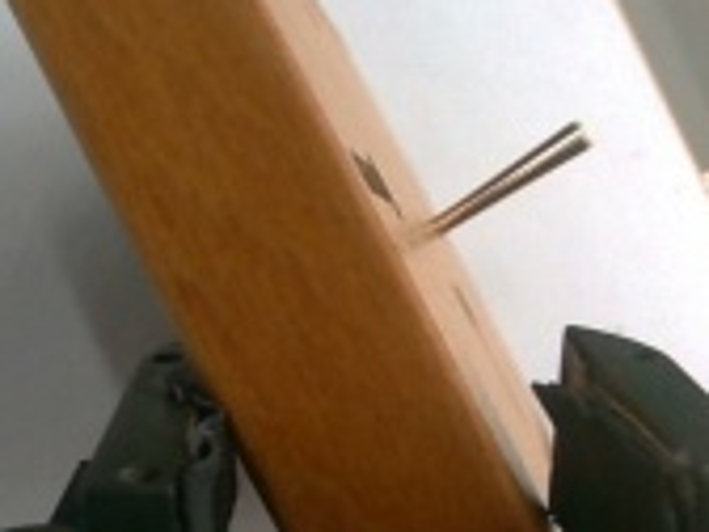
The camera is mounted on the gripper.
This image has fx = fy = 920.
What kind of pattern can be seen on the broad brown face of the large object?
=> Fine wood grain
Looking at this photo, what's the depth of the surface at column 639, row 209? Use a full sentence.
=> The surface at column 639, row 209 appears at a camera distance of 37.7 centimeters.
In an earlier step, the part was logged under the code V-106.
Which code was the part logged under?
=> V-106
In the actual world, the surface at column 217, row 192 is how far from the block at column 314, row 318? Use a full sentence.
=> Measured in 3D, the distance from the surface at column 217, row 192 to the block at column 314, row 318 is 1.4 centimeters.
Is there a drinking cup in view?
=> No, there isn't
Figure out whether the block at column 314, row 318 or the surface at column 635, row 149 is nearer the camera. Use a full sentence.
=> In the depth comparison of the surface at column 635, row 149 and the block at column 314, row 318, the closer one is the block at column 314, row 318.
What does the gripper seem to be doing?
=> Grasping or handling the brown piece
